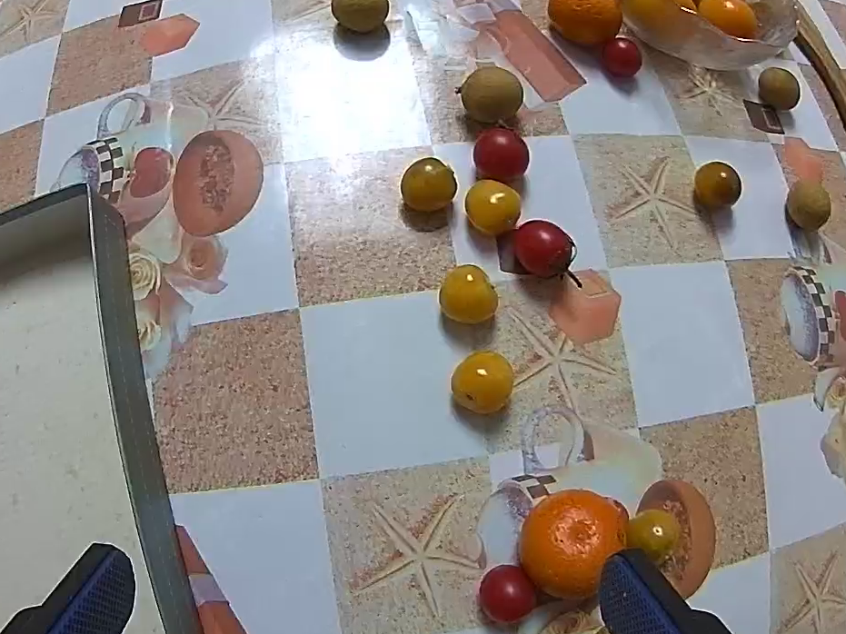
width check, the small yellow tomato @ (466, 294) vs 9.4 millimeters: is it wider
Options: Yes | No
Yes
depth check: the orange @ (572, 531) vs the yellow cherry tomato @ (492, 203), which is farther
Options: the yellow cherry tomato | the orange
the yellow cherry tomato
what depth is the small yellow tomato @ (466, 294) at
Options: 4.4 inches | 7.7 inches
7.7 inches
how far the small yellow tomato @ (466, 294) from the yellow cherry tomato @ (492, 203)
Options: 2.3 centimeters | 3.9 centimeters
3.9 centimeters
